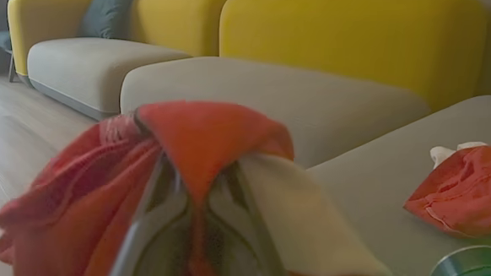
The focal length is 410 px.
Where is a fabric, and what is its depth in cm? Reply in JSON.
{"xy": [394, 37], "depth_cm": 142.8}
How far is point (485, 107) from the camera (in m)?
1.05
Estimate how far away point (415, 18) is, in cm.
136.9
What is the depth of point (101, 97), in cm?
194.4
